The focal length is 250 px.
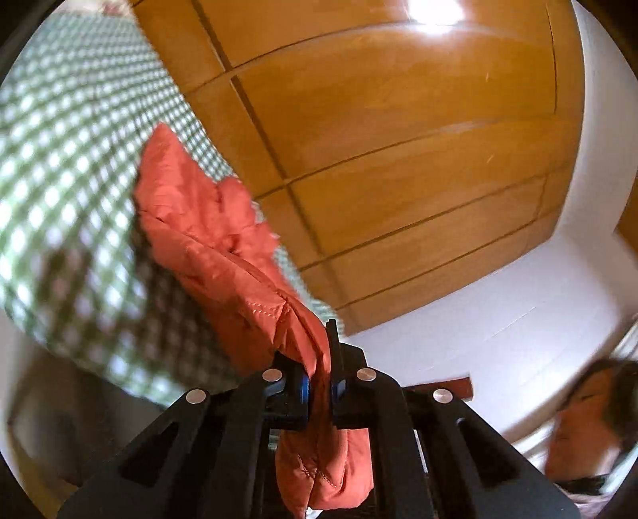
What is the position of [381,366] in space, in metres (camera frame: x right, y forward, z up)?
(0.397, 1.439, -0.633)

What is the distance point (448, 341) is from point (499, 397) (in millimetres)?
512

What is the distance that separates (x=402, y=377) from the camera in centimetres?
135.2

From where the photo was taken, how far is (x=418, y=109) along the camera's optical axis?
61.8cm

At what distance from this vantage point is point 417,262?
45.49 inches

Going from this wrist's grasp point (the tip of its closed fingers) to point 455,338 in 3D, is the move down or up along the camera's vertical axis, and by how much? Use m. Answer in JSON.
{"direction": "down", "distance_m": 0.416}

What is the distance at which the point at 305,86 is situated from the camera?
0.531 meters

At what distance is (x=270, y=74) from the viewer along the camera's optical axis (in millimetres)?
485

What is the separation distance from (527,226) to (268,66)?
5.503 feet

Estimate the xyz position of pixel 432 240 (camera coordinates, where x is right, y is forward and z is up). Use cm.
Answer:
(52.7, 106.5, 12.1)

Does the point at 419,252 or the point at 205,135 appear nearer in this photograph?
the point at 205,135

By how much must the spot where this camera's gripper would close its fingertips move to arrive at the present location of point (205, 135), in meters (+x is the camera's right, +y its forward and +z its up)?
(-0.297, 0.404, 0.376)

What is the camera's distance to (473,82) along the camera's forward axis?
54.4 cm

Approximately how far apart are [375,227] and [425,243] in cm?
31.0

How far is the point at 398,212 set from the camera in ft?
2.994

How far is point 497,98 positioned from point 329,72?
2.184 ft

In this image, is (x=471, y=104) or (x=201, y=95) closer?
(x=201, y=95)

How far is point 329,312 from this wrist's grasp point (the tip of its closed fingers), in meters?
1.084

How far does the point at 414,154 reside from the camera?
73.9 cm

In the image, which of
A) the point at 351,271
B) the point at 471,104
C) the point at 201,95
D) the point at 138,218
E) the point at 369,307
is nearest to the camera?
the point at 138,218

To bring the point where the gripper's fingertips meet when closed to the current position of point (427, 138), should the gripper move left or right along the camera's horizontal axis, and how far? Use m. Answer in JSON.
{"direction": "right", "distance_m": 0.368}

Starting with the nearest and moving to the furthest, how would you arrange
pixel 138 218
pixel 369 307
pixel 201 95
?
pixel 138 218 < pixel 201 95 < pixel 369 307

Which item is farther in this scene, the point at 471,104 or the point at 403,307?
the point at 403,307

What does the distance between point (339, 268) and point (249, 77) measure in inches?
31.93

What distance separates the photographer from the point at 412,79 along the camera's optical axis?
1.782 ft

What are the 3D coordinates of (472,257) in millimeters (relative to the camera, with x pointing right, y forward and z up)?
(901, 1248, 52)

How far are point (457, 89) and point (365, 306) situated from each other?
1141 mm
